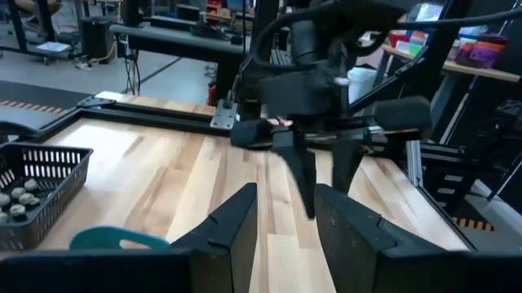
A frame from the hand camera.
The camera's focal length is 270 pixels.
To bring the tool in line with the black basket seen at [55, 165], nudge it left.
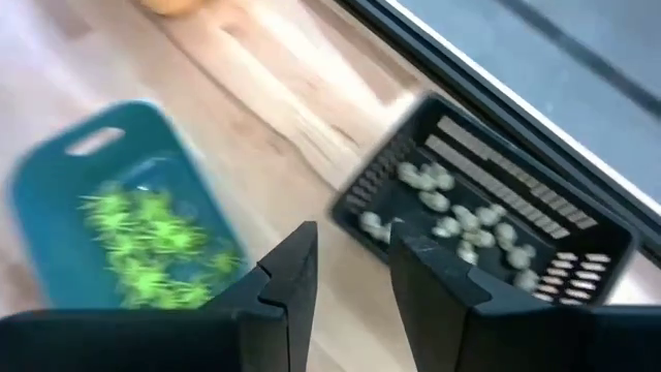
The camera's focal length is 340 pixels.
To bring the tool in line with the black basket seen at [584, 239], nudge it right.
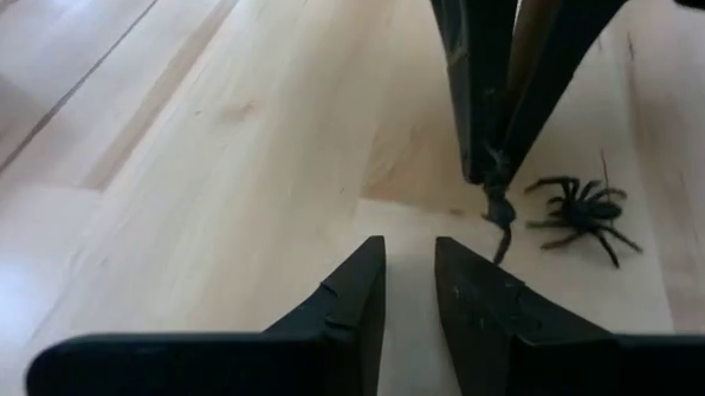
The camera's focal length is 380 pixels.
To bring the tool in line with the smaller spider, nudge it right.
